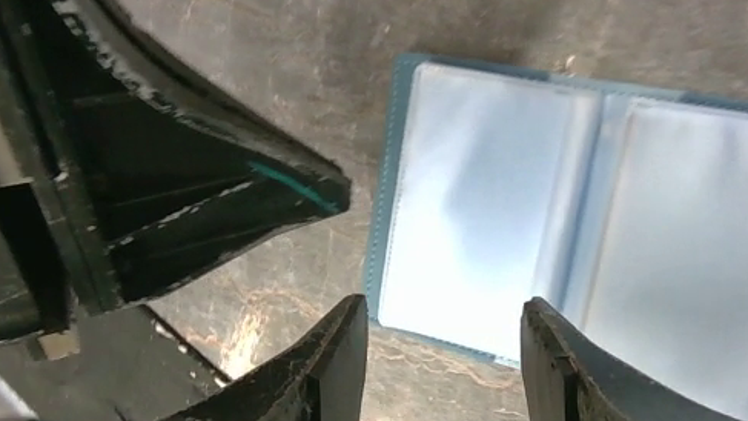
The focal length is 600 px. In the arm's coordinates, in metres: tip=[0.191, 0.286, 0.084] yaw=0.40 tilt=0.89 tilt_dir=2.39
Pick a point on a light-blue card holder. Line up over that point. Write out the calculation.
Light-blue card holder: at (693, 229)
Spot straight below the gripper: (523, 276)
Offset right in the image ~ 0.054 m
Offset up in the image ~ 0.017 m
Image right, in the arm's axes = (cos(yaw), sin(yaw)) = (cos(0.40), sin(0.40)) = (0.921, 0.389)
Image up, in the arm's axes = (-sin(yaw), cos(yaw)) = (-0.389, 0.921)
Move = offset right * image right + offset up * image up = 0.054 * (0.921, 0.389) + 0.017 * (-0.389, 0.921) = (0.043, 0.037) m
Goal = tip + move = (0.191, 0.286) + (0.043, 0.037) = (0.234, 0.323) m
Length of the move = sqrt(0.043**2 + 0.037**2) = 0.057 m
Lined up to begin with (within 0.02 m)? 0.057 >= 0.02, so no
